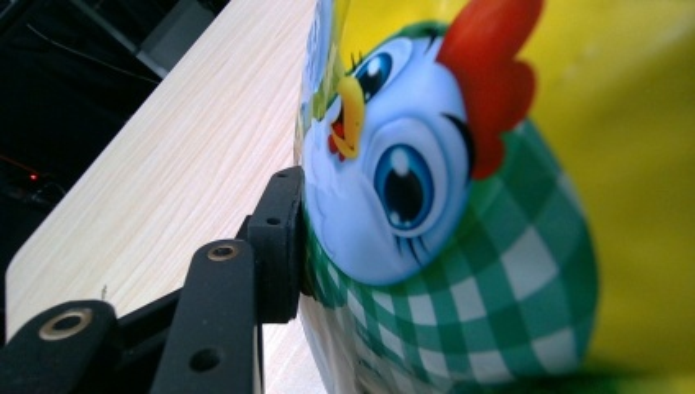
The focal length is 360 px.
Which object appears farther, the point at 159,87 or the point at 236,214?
the point at 159,87

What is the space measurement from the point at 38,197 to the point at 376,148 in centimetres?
196.5

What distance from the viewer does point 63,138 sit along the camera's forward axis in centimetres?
152.1

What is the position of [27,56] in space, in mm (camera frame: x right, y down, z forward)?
(-1186, -521, 1311)

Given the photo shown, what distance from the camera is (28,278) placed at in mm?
370

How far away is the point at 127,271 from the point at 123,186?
0.384ft

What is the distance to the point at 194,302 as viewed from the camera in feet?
0.213

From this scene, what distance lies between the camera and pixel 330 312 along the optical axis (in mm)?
84

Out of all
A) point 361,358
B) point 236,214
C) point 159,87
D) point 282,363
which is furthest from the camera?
point 159,87

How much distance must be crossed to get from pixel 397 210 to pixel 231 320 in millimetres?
35

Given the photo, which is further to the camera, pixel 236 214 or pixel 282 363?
pixel 236 214

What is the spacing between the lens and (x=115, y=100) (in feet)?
5.379

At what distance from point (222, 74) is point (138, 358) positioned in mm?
357

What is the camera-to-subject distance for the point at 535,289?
49mm

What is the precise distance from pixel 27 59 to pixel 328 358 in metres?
1.785

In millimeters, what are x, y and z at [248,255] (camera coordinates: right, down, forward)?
(-22, 13, 79)

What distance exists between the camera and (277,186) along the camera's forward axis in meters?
0.104

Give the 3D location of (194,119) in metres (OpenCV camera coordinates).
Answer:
(-0.153, -0.078, 0.355)

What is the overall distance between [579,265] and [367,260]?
0.036 m

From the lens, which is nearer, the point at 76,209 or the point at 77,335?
the point at 77,335

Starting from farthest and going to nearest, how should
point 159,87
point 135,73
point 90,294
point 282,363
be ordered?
point 135,73 > point 159,87 > point 90,294 > point 282,363

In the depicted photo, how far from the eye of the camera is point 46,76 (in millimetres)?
1354

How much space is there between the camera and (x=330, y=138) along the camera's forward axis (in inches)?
3.03
